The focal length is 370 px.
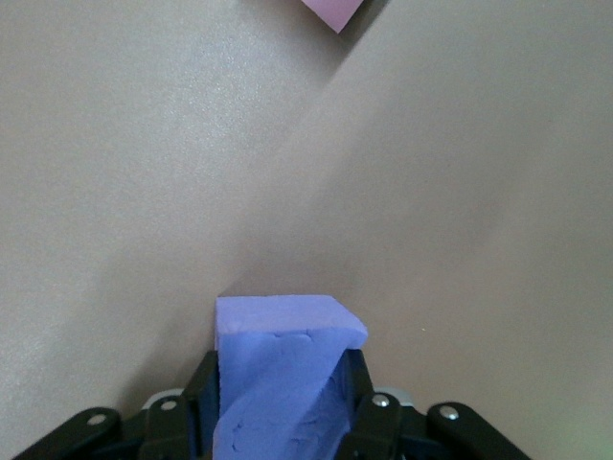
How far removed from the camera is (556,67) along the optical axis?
0.233 meters

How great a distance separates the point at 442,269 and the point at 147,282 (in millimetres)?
165

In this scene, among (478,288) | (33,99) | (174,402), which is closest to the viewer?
(174,402)

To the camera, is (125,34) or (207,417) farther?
(125,34)

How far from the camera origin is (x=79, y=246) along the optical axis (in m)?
0.177

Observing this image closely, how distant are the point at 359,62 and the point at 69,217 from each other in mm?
168

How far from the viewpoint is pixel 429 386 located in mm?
226

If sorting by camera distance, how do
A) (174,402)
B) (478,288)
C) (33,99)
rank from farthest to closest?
1. (478,288)
2. (33,99)
3. (174,402)

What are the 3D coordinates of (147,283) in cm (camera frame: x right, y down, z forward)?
(-8.1, 2.6, 18.5)

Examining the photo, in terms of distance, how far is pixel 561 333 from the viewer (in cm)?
24.7

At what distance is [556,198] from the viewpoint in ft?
0.785

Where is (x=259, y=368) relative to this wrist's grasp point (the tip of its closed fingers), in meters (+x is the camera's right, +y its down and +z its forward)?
(-0.008, -0.007, -0.022)

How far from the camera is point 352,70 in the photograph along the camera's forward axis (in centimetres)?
20.2

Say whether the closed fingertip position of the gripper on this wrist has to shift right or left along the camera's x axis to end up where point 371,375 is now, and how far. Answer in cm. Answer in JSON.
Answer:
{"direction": "right", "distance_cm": 4.7}

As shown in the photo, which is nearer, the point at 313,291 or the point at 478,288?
the point at 313,291

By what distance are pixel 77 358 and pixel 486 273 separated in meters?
0.233

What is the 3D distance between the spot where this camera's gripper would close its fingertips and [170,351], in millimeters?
65

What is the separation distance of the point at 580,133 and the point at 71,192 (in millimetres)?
302

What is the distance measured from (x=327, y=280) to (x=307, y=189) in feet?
0.169

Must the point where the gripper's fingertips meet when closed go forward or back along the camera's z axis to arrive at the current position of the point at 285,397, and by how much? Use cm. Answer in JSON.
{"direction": "back", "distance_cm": 2.0}

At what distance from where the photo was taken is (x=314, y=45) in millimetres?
197

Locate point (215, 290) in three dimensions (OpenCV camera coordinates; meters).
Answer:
(-0.048, 0.031, 0.193)

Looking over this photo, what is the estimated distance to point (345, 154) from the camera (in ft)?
0.671

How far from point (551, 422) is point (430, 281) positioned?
0.139 metres

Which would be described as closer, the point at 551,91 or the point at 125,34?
the point at 125,34

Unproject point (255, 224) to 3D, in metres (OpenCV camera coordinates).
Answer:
(-0.028, -0.004, 0.196)

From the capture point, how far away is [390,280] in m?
0.216
